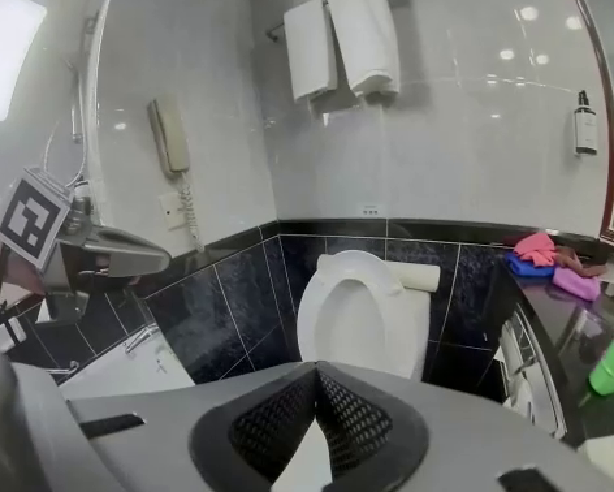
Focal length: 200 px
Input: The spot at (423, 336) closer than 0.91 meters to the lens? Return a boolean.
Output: True
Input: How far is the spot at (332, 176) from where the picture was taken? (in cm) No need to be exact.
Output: About 65 centimeters
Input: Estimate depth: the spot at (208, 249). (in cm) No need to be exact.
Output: About 58 centimeters
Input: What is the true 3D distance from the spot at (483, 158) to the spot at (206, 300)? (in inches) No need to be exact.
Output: About 36 inches
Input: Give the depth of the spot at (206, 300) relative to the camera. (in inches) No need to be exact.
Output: About 23 inches
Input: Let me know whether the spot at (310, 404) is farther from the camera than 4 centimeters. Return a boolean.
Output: True
